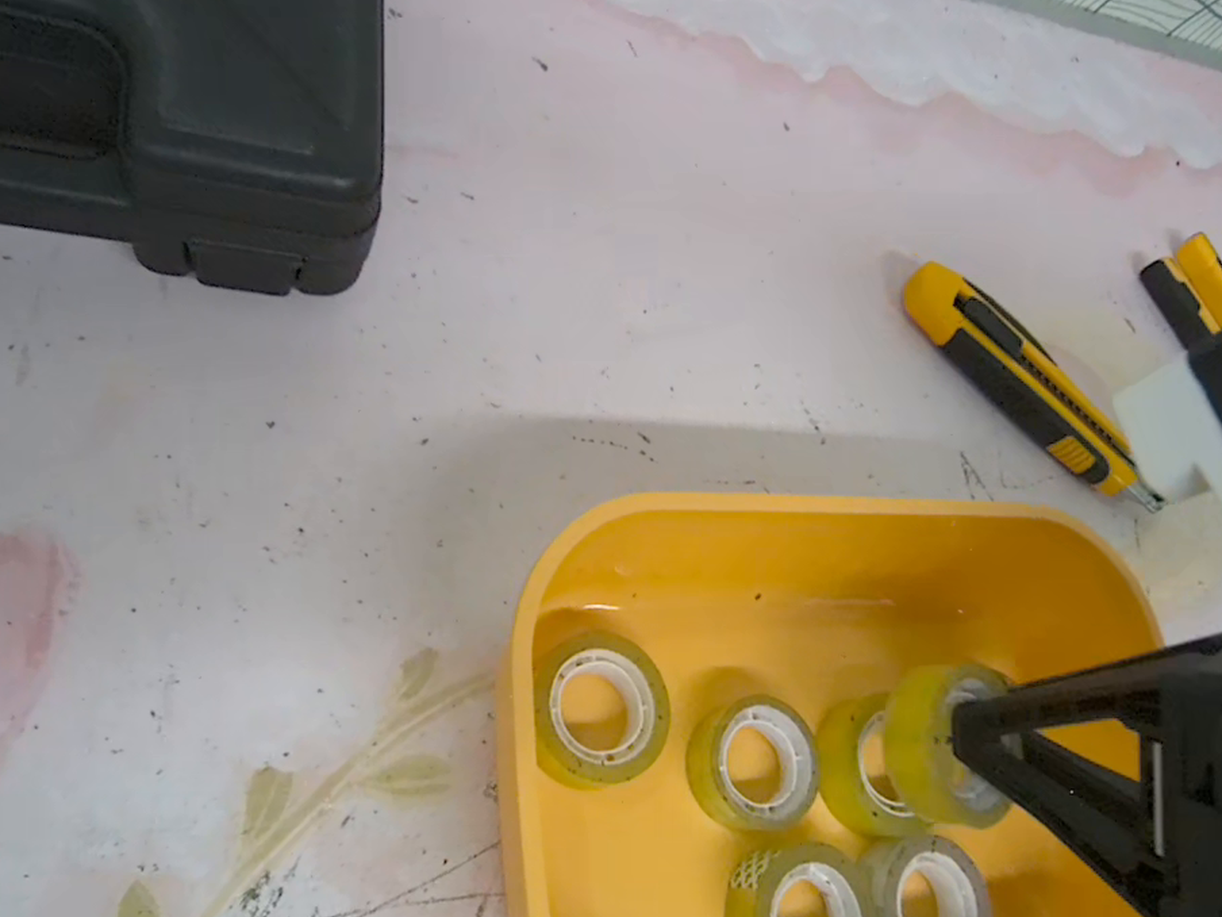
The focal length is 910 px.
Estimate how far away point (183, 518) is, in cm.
28.1
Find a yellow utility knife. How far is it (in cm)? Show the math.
Pixel: (1017, 376)
Edges: (912, 275), (1133, 484)
Apparent size = sqrt((1133 - 912)**2 + (484 - 275)**2) = 304 px
Actual size ~ 13.7 cm
Distance = focal length * actual size / apparent size = 910 * 13.7 / 304 = 41.0 cm
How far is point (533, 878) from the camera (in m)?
0.224
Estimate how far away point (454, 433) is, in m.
0.321
